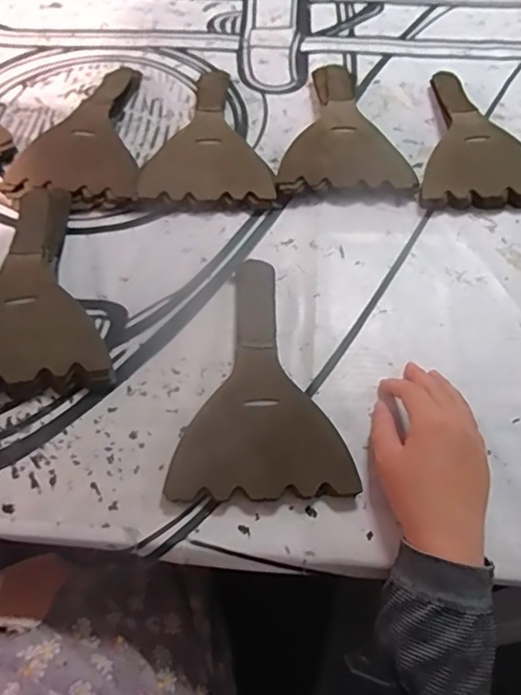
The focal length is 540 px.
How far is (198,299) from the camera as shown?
1.787 ft

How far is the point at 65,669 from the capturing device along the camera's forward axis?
38.2cm

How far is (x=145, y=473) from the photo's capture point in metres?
0.443

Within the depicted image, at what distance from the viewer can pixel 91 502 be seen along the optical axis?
429 millimetres

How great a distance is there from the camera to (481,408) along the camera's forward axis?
0.478 metres

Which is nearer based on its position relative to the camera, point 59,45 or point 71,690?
point 71,690

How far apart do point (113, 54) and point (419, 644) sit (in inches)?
32.89

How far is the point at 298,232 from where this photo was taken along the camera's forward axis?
0.597 meters

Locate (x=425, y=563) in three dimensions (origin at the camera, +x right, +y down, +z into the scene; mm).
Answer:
(111, 146, 365)

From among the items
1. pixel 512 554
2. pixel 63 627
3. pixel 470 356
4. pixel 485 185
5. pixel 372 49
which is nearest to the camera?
pixel 512 554

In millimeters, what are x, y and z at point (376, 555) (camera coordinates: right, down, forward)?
(87, 156, 405)

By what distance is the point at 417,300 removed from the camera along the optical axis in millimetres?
542

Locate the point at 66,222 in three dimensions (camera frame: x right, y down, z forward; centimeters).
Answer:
(-21.4, -13.8, 59.8)

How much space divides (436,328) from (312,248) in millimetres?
156

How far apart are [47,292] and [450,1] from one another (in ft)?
2.773

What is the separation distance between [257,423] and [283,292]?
0.164 meters

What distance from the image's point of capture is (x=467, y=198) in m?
0.603

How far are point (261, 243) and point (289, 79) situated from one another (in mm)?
329

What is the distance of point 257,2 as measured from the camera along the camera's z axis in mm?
896

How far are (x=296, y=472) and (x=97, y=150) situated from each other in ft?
1.450

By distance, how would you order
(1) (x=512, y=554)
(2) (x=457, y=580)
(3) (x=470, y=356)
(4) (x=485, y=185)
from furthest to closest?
(4) (x=485, y=185) > (3) (x=470, y=356) > (1) (x=512, y=554) > (2) (x=457, y=580)

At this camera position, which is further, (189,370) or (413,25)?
(413,25)

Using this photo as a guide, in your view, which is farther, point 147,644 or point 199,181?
point 199,181
